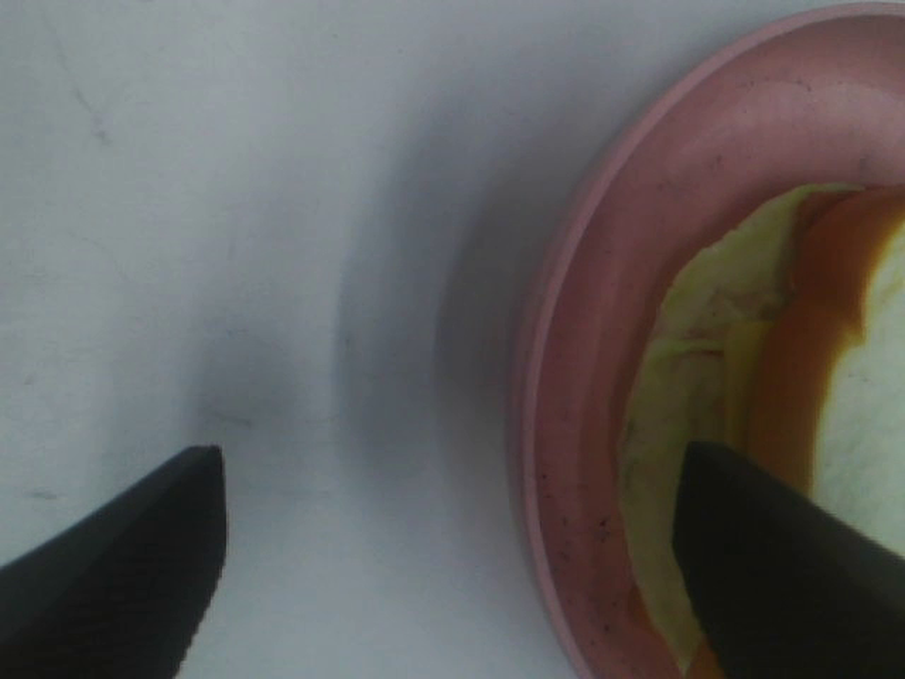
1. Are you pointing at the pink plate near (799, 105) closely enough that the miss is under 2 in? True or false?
false
